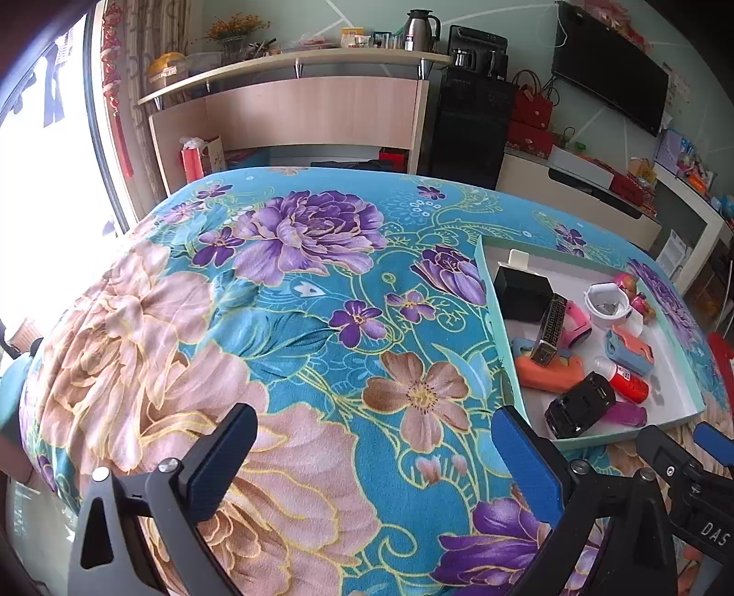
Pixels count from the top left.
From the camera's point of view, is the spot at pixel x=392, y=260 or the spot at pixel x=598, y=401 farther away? spot at pixel x=392, y=260
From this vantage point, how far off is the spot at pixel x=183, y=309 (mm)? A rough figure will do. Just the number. 224
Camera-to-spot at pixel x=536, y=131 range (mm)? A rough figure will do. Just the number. 1045
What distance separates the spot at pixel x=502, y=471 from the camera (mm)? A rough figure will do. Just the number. 153
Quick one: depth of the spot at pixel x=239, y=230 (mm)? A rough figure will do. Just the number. 313
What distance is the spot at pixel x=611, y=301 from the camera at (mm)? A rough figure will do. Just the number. 234
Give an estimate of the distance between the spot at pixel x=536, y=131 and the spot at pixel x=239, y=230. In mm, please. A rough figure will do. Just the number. 1554
